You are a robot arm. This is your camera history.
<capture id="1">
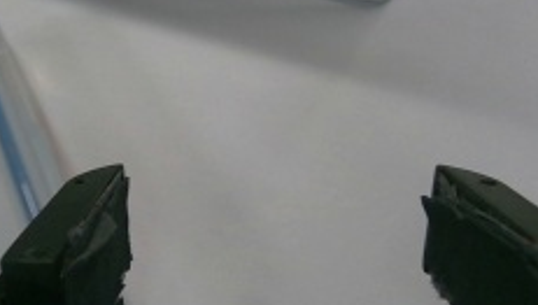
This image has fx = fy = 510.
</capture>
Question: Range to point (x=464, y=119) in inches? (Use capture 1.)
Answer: 8.0

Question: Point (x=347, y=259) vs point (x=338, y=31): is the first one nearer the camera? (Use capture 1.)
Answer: yes

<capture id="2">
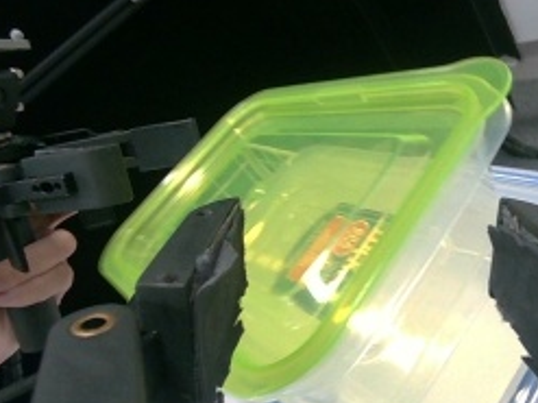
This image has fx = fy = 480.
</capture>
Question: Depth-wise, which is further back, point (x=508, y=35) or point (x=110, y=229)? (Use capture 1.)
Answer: point (x=508, y=35)

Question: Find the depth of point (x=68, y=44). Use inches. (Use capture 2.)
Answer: 38.6

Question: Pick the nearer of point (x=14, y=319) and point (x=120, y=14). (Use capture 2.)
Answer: point (x=14, y=319)

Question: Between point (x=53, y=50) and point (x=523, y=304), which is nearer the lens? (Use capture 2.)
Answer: point (x=523, y=304)

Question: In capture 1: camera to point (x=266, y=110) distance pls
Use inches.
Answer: 8.8

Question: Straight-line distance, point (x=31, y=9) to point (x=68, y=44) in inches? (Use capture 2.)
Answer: 3.5

